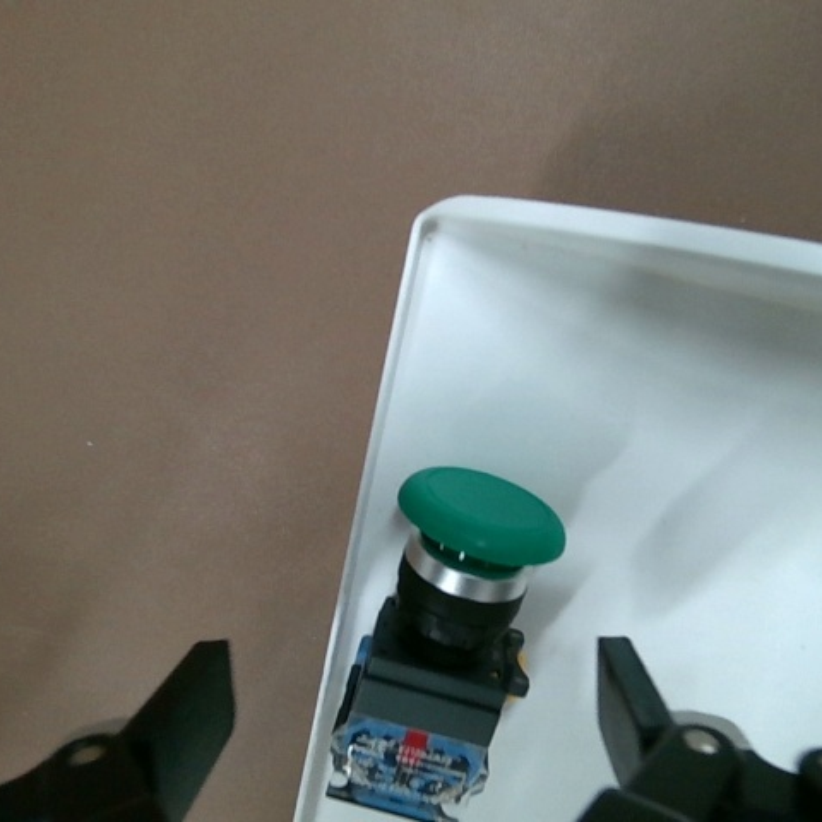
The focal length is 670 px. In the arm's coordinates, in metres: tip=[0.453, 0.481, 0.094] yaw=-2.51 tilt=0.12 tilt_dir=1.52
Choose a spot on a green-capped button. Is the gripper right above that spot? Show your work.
Green-capped button: pixel (449, 641)
Where the gripper would land: (414, 654)
Offset right in the picture ≈ 0.009 m
Offset up in the picture ≈ 0.009 m
Picture right, in the arm's axes = (cos(yaw), sin(yaw)) = (cos(-2.51), sin(-2.51)) = (-0.807, -0.590)
Picture up, in the arm's axes = (-sin(yaw), cos(yaw)) = (0.590, -0.807)
Move = offset right · picture right + offset up · picture up = 0.009 · (-0.807, -0.590) + 0.009 · (0.590, -0.807) = (-0.002, -0.013) m
Goal = tip + move = (0.453, 0.481) + (-0.002, -0.013) = (0.451, 0.468) m
Distance to move = √((-0.002)² + (-0.013)²) = 0.013 m
Lined up (within 0.02 m)? 0.013 < 0.02, so yes
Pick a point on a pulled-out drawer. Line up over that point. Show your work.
Pulled-out drawer: pixel (726, 446)
Where the gripper would land: (414, 654)
Offset right in the picture ≈ 0.087 m
Offset up in the picture ≈ 0.042 m
Picture right, in the arm's axes = (cos(yaw), sin(yaw)) = (cos(-2.51), sin(-2.51)) = (-0.807, -0.590)
Picture up, in the arm's axes = (-sin(yaw), cos(yaw)) = (0.590, -0.807)
Move = offset right · picture right + offset up · picture up = 0.087 · (-0.807, -0.590) + 0.042 · (0.590, -0.807) = (-0.045, -0.085) m
Goal = tip + move = (0.453, 0.481) + (-0.045, -0.085) = (0.408, 0.396) m
Distance to move = √((-0.045)² + (-0.085)²) = 0.096 m
Already lined up (within 0.02 m)? 0.096 ≥ 0.02, so no
